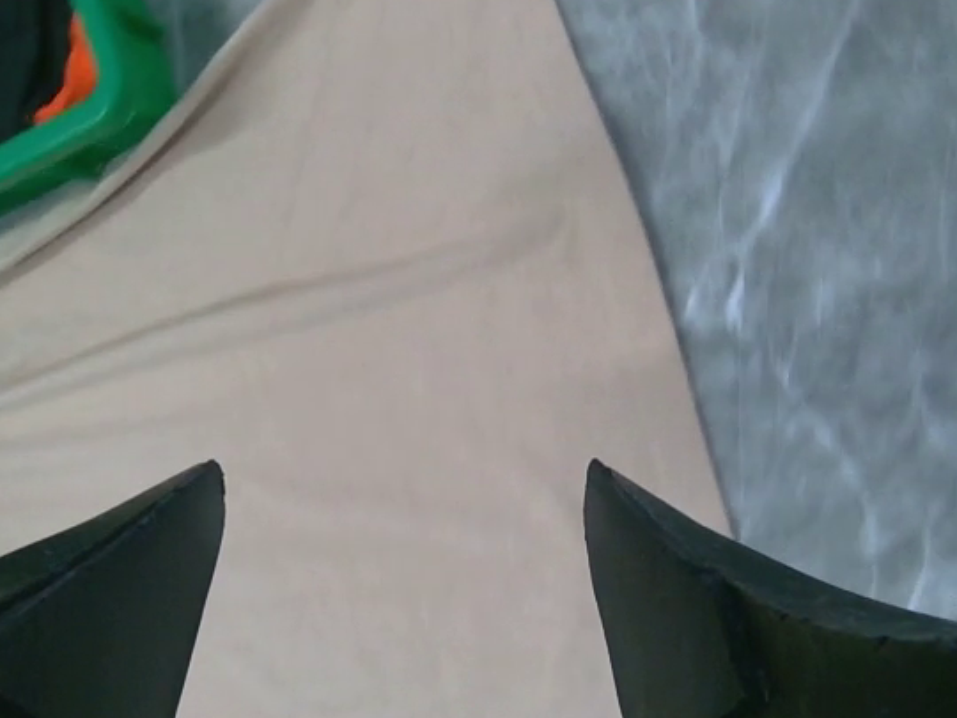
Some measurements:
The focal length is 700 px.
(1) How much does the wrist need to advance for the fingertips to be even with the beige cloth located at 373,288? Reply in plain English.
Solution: Along the gripper's pointing direction, the beige cloth located at 373,288 lies ahead of the fingertips by 15.5 cm.
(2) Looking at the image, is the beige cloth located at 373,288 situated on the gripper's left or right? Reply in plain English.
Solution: Relative to my fingers, the beige cloth located at 373,288 is on my left.
